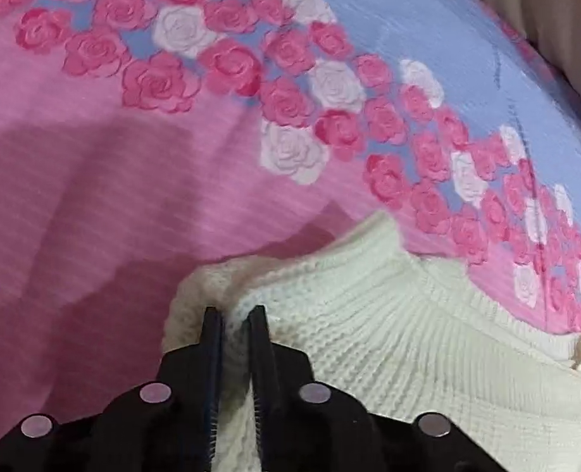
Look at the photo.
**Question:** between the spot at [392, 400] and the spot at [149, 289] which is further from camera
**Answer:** The spot at [392, 400].

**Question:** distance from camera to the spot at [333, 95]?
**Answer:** Approximately 205 mm.

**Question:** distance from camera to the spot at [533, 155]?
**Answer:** Approximately 297 mm.

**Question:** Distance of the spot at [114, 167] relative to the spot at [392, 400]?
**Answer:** Approximately 155 mm.

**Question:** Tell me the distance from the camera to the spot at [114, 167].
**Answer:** Approximately 143 mm.

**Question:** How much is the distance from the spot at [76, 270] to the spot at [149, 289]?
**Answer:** Approximately 29 mm.

